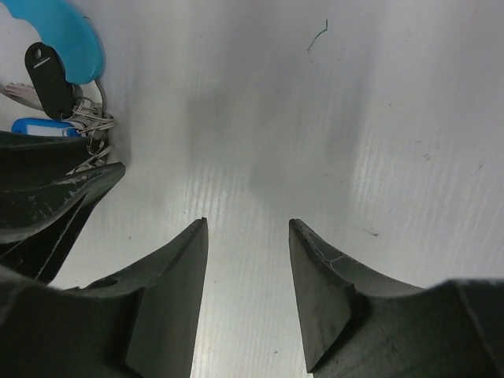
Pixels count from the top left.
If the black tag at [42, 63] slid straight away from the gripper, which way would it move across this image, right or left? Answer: left
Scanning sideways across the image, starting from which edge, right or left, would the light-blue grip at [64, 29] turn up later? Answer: right
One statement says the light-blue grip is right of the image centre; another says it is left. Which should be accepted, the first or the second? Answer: the second
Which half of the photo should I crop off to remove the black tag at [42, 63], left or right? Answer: left
